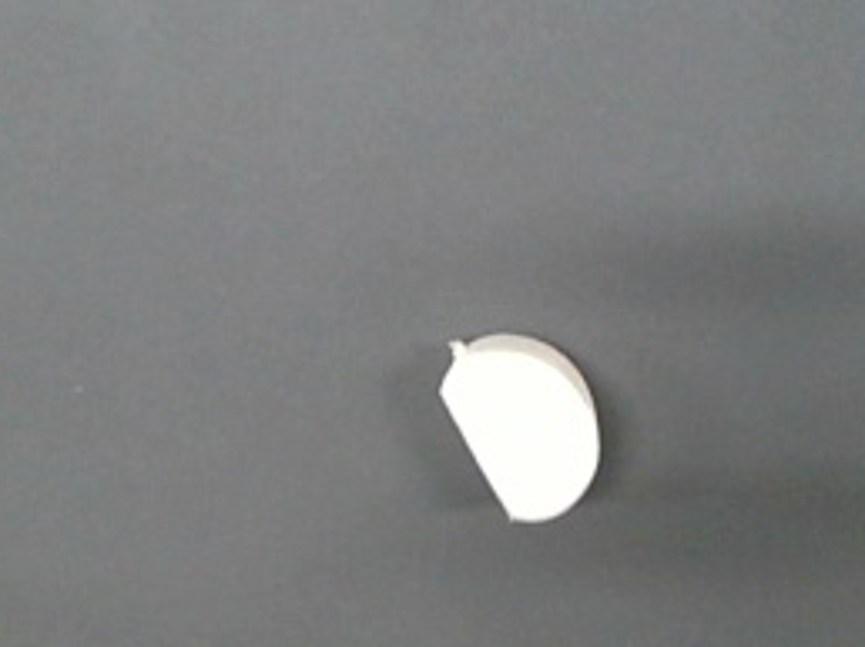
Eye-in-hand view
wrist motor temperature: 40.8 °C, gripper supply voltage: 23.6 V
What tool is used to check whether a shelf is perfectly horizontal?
A spirit level.
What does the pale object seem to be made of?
It looks like it could be plastic, though it's hard to be certain.
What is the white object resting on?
It seems to be resting on a plain grey surface.
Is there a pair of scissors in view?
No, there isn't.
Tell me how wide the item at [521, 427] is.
4.8 cm
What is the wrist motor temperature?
40.8 °C
